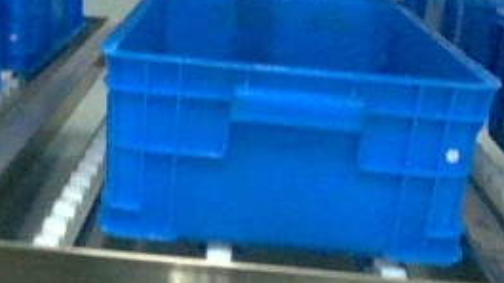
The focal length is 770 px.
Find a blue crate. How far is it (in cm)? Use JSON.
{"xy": [280, 116], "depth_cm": 58.8}
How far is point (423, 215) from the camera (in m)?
0.633
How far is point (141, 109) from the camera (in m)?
0.606
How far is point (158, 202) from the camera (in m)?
0.636
